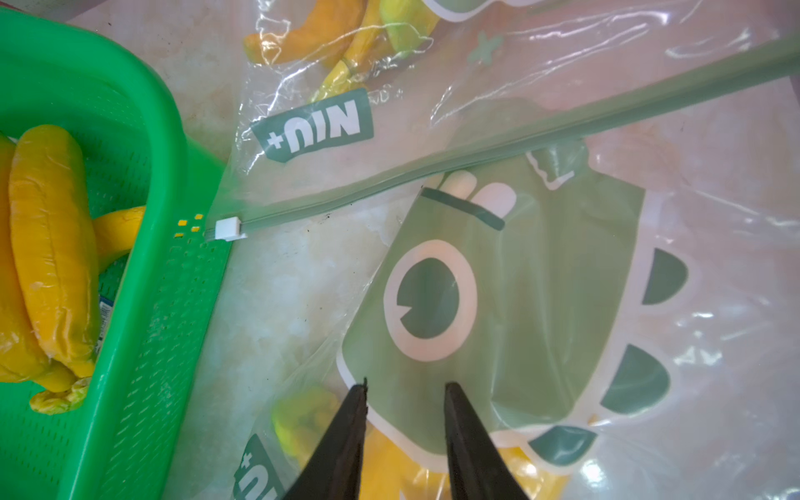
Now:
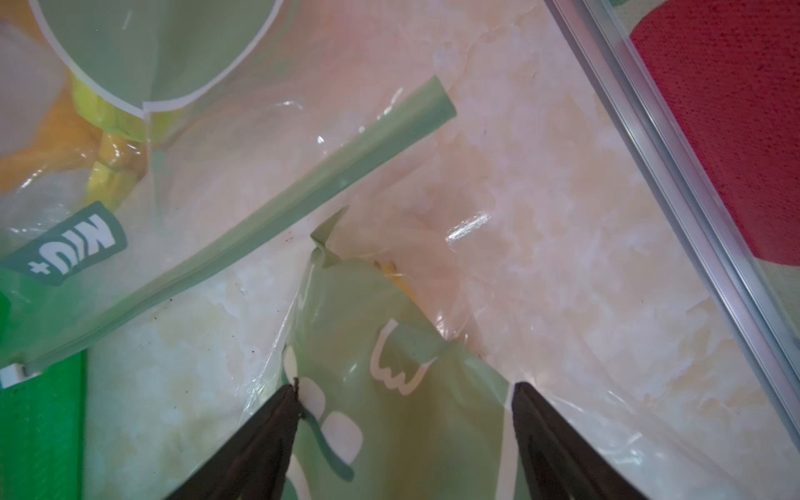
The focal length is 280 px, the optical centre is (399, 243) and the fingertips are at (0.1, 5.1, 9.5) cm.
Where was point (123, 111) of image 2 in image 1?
[429, 12]
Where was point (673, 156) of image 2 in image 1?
out of view
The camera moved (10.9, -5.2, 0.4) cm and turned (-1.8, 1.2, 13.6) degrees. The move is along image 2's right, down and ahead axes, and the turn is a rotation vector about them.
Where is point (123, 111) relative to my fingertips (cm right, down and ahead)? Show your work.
In image 1: (429, 12)
Lens distortion: small
With the camera's turn undone = (429, 12) rotated by (1.8, -1.2, -13.6) degrees = (366, -3)
Disparity in x = 366 - 123 = 243 px
Pixels from centre = 366 - 399 = -33 px
Depth = (focal length * move right - pixels from centre * move ahead) / disparity = (280 * 10.9 - (-33) * 0.4) / 243 = (3052 - (-13.2)) / 243 = 3065.2 / 243 = 12.6 cm
Right of the camera ≈ -12.5 cm
Down from the camera ≈ -5.5 cm
From the fingertips = (right, down, depth) - fingertips = (-12.5, -5.5, 12.6) - (0.1, 5.1, 9.5) = (-12.6, -10.6, 3.1) cm
Between the fingers? no
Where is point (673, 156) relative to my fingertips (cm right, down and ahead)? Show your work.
In image 1: out of view, so can't triangulate
Estimated depth ≈ 17.2 cm
Right of the camera ≈ 16.9 cm
Down from the camera ≈ -5.0 cm
From the fingertips = (right, down, depth) - fingertips = (16.9, -5.0, 17.2) - (0.1, 5.1, 9.5) = (16.8, -10.1, 7.7) cm
Between the fingers? no
